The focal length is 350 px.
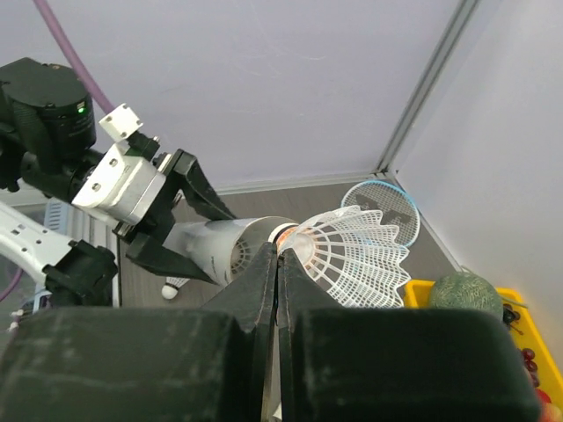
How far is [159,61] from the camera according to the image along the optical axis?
0.62m

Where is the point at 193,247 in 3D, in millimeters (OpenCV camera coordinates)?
(-80, 33, 310)

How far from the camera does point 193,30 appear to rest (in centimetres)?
59.5

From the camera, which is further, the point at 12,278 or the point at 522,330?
the point at 12,278

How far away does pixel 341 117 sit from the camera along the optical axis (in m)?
0.84

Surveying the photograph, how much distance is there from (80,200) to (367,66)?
694 mm

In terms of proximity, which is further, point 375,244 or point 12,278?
point 12,278

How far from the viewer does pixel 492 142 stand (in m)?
0.71

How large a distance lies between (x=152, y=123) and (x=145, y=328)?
0.74 meters

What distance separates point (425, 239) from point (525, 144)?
29.3 centimetres

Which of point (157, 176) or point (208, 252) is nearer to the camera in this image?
point (157, 176)

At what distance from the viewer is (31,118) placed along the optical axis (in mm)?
248

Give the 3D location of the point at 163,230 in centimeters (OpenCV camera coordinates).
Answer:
(-11.1, 1.9, 31.9)

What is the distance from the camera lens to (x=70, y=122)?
0.26 metres

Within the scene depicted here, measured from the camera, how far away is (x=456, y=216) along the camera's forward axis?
81.0 cm

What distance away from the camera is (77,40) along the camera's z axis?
1.819ft

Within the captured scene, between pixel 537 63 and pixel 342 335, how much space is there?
78.7 centimetres
